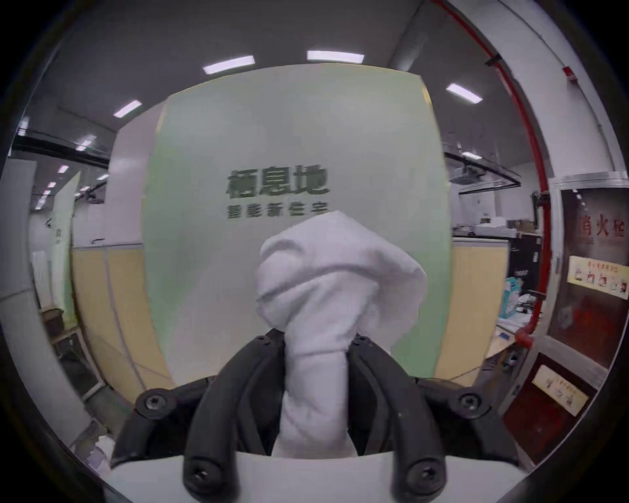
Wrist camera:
> Tell me the distance from the viewpoint to the spot at (176, 207). Answer in cm. Reply in plain English.
That's 51.7 cm.
> Tell me the distance from the viewpoint to the spot at (364, 141). Answer in cm. Reply in plain English.
That's 50.4 cm.
> Tell me the distance from the viewpoint to the spot at (345, 121). Answer in cm. Reply in plain English.
That's 50.0 cm.
